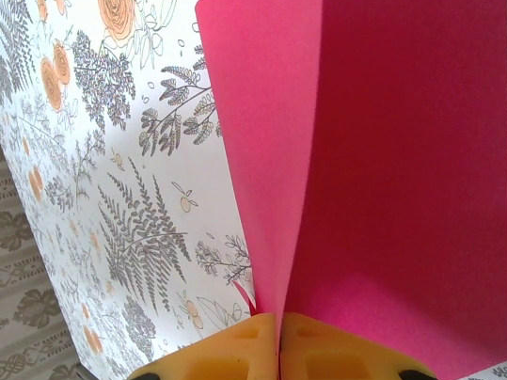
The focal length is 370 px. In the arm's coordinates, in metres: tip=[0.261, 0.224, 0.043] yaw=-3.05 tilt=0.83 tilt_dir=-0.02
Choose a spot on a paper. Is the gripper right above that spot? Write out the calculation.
Paper: at (392, 153)
Going straight down, the gripper lands at: (340, 287)
Offset right in the image ≈ 0.012 m
Offset up in the image ≈ 0.043 m
Image right, in the arm's axes = (cos(yaw), sin(yaw)) = (cos(-3.05), sin(-3.05)) = (-0.996, -0.091)
Image up, in the arm's axes = (-sin(yaw), cos(yaw)) = (0.091, -0.996)
Move = offset right * image right + offset up * image up = 0.012 * (-0.996, -0.091) + 0.043 * (0.091, -0.996) = (-0.008, -0.044) m
Target = tip + move = (0.261, 0.224) + (-0.008, -0.044) = (0.253, 0.180) m
Length of the move = sqrt((-0.008)^2 + (-0.044)^2) = 0.045 m
Lined up (within 0.02 m)? 0.045 >= 0.02, so no
